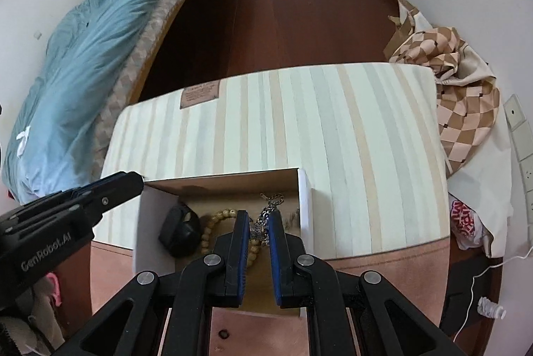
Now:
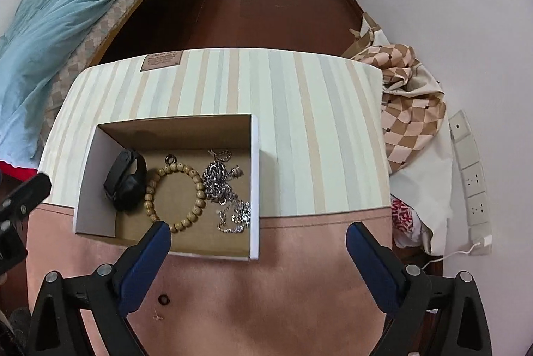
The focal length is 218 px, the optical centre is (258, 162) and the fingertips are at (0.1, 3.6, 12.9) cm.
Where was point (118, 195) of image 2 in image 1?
[174, 242]
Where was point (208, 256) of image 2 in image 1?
[262, 313]
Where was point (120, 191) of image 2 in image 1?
[175, 239]
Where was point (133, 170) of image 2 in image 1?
[187, 219]
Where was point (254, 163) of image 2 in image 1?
[303, 215]
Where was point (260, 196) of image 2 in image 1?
[314, 242]
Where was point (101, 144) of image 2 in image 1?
[151, 197]
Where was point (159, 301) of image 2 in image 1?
[219, 335]
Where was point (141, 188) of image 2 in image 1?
[197, 235]
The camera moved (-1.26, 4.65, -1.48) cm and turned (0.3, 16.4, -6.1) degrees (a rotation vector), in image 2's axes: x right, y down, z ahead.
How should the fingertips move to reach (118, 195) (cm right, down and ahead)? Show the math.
Match in image 1: (174, 242)
Lens distortion: too large to triangulate
Depth by eye: about 19.2 cm
Right of the camera: about -14.6 cm
Down from the camera: about 3.5 cm
Offset = (right, down, depth) - fingertips = (-14.6, 3.5, 19.2) - (0.1, 3.6, 12.9) = (-14.7, -0.1, 6.3) cm
Would the fingertips close on that exact spot? no
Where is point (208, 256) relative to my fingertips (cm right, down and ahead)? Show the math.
Match in image 1: (262, 313)
Lens distortion: too large to triangulate
Depth by eye: about 14.8 cm
Right of the camera: about -3.7 cm
Down from the camera: about 7.0 cm
Offset = (right, down, depth) - fingertips = (-3.7, 7.0, 14.8) - (0.1, 3.6, 12.9) = (-3.8, 3.4, 1.9) cm
Would the fingertips close on that exact spot? no
